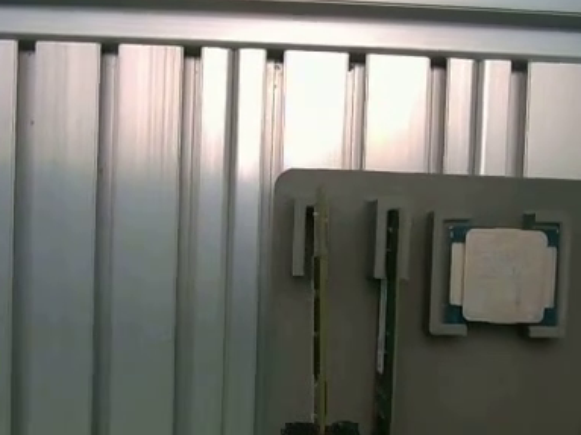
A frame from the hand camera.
The distance from the spot at column 448, row 65 to the silver processor chip at pixel column 505, row 273 is 4 in.
The distance of the spot at column 487, row 322 from the twin stick at pixel column 384, row 300 is about 2 in.
Measured from the camera, the spot at column 487, row 322 is 11 in away.
The depth of the twin stick at pixel column 384, row 300 is 11 in.
The estimated distance from the spot at column 188, row 422 to the spot at column 160, row 228 is 4 in.
From the viewpoint of this photo, the spot at column 329, row 417 is 11 in away.
